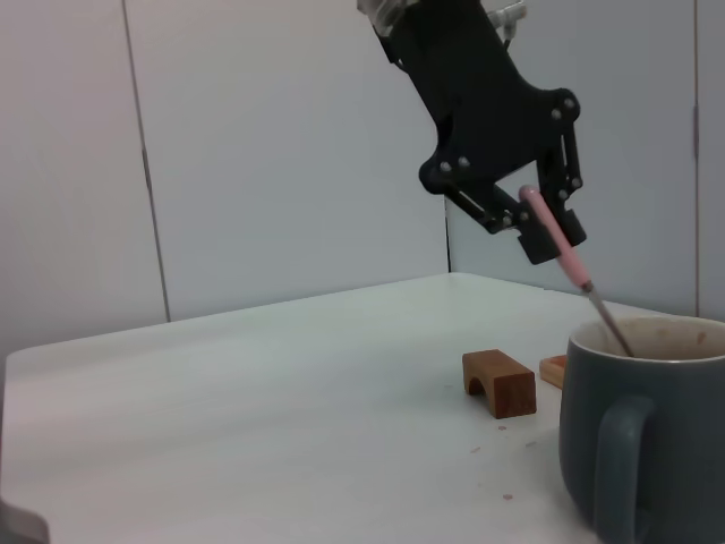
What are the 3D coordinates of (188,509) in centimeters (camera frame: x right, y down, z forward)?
(-9.8, 12.7, 37.3)

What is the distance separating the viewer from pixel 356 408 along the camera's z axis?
500mm

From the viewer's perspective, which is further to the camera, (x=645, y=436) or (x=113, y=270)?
(x=113, y=270)

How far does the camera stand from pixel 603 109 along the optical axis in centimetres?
72.5

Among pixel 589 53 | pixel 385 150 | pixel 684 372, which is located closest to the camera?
pixel 684 372

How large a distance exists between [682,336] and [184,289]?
2.027 ft

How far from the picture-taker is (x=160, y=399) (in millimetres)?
555

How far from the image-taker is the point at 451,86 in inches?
13.63

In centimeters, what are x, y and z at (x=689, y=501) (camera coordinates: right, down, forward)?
(13.5, 9.6, 29.2)

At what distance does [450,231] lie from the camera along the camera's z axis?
0.99 metres

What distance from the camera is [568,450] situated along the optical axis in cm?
33.0

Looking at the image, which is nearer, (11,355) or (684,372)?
(684,372)

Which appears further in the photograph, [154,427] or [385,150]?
[385,150]

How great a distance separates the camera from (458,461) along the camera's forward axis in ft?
1.33

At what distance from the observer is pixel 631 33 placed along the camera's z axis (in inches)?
26.74

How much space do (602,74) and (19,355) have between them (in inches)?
26.62

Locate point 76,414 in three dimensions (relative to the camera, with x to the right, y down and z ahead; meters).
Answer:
(-0.227, 0.109, 0.536)

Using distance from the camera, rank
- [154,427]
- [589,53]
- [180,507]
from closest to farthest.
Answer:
1. [180,507]
2. [154,427]
3. [589,53]

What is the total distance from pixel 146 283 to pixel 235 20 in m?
0.33

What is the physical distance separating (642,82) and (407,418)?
0.43 m

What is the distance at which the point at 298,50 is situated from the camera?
2.777 ft

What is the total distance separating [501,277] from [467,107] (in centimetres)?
59.2

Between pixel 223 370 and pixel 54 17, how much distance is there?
0.42 meters
